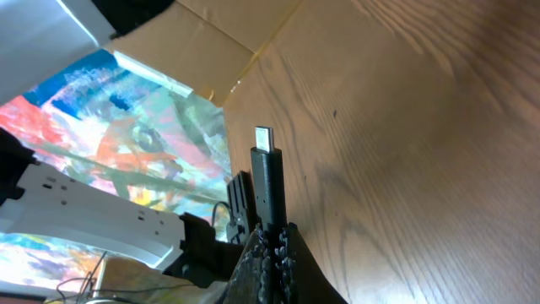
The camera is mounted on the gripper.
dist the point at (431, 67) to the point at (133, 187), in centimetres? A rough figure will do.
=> About 106 centimetres.
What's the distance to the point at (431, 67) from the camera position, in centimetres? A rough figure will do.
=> Approximately 36 centimetres.
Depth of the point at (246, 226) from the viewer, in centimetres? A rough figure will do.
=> The camera is 52 centimetres from the point at (246, 226).
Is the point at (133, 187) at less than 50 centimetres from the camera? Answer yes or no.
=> No
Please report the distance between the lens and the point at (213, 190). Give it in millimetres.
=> I'd estimate 1164 millimetres.
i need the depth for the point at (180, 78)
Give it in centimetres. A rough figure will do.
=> It's about 81 centimetres away.
